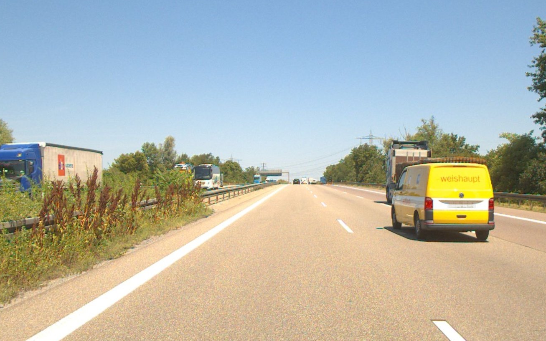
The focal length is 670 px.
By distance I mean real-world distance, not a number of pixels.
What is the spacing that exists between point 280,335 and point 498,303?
130 inches

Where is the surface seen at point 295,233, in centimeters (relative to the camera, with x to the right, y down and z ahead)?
(62, 163, 1841)

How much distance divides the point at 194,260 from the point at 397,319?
5.80m

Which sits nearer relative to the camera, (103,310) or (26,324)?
(26,324)

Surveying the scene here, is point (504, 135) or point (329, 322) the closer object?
point (329, 322)

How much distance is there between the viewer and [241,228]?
19.9 metres

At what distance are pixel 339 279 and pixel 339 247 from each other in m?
4.66

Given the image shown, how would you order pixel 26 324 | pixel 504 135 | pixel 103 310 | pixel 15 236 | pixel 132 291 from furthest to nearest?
pixel 504 135 > pixel 15 236 > pixel 132 291 > pixel 103 310 > pixel 26 324

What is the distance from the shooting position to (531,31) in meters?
45.0

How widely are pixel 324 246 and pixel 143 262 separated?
464 centimetres

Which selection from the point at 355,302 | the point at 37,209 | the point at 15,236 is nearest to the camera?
the point at 355,302

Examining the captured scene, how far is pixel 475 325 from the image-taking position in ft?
23.0

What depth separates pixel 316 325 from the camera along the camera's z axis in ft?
23.1

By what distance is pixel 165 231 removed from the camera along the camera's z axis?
19286 mm

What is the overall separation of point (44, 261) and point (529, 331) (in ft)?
23.0

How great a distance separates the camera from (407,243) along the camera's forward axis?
15.8 m

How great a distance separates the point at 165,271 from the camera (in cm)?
1097

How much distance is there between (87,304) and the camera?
8.09 m

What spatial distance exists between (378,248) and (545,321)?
7.39 metres

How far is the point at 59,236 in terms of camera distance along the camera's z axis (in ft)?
38.2

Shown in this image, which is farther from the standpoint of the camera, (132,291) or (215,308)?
(132,291)

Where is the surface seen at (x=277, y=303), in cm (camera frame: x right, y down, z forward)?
(6, 153, 814)

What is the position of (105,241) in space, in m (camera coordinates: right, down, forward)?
(-3.31, 1.35, 13.52)
